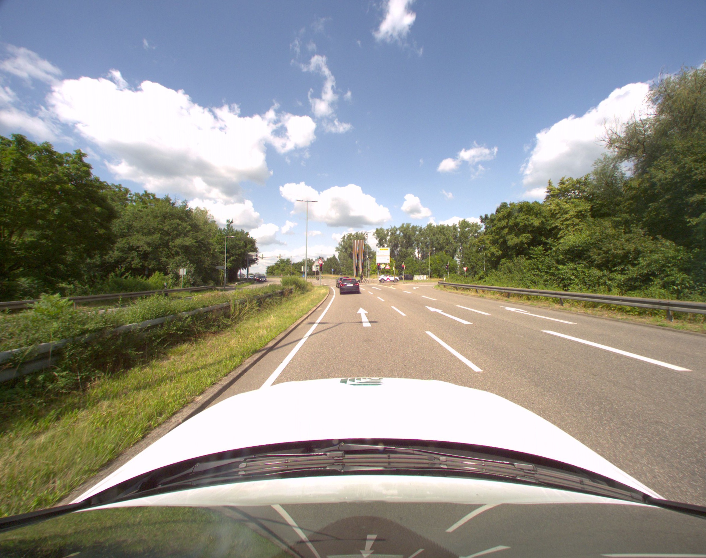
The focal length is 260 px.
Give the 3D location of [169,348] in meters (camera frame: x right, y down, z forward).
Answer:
(-3.37, 1.26, 4.74)

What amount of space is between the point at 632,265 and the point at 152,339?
1909 cm

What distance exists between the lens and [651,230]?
1498 cm

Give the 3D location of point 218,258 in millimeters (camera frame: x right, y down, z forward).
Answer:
(-21828, -2896, 41231)

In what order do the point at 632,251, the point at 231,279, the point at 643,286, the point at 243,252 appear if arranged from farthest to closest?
the point at 231,279 → the point at 243,252 → the point at 632,251 → the point at 643,286

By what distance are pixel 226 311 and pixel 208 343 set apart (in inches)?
99.4

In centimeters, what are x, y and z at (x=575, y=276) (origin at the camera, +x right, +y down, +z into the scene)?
(1274, -5, 1549)

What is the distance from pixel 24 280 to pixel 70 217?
3.73 meters

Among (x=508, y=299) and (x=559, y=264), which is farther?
(x=559, y=264)

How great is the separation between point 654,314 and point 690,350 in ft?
16.7

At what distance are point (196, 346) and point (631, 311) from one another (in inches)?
545

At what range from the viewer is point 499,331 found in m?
7.00

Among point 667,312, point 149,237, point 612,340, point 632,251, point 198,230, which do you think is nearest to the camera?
point 612,340

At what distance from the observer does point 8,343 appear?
276 cm

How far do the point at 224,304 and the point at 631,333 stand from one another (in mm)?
10880

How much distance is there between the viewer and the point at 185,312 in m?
5.62

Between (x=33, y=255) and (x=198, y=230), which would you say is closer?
(x=33, y=255)

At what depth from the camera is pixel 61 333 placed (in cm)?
315

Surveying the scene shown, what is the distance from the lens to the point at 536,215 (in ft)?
94.6

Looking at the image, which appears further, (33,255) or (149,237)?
(149,237)

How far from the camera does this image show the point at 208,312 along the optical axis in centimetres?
649

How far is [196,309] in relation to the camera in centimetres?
607

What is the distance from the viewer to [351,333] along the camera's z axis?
721 centimetres
